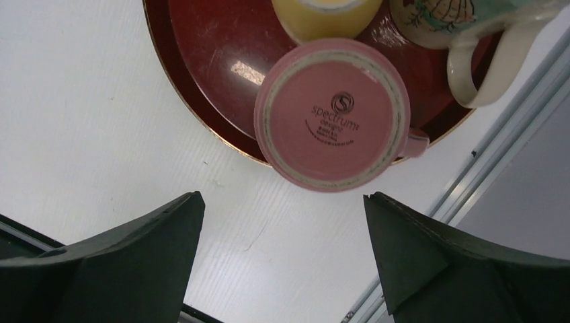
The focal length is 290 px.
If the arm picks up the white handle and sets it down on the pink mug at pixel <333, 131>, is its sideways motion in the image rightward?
No.
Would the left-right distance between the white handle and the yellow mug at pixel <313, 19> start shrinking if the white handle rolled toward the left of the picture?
Yes.
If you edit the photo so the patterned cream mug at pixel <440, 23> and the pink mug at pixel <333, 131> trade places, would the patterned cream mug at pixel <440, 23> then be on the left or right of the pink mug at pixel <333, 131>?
Left.
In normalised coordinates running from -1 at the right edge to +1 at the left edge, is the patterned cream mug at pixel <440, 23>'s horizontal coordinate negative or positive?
Negative.
